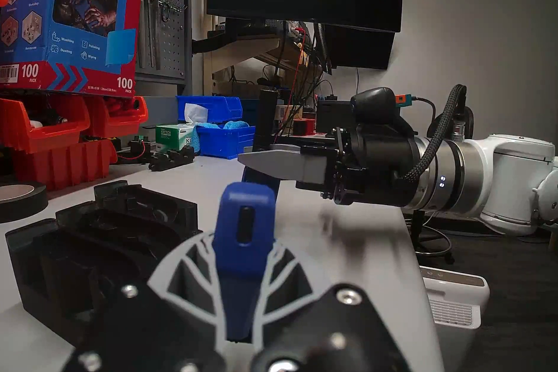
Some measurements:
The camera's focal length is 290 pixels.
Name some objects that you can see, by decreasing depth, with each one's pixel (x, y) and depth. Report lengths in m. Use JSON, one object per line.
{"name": "black monitor", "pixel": [346, 47], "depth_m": 2.242}
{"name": "blue plastic bin", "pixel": [221, 109], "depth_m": 0.857}
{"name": "green cardboard box", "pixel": [175, 137], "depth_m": 0.747}
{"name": "blue plastic bin", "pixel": [221, 142], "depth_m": 0.725}
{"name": "red plastic bin", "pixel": [127, 122], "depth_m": 0.508}
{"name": "red plastic bin", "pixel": [58, 168], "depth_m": 0.448}

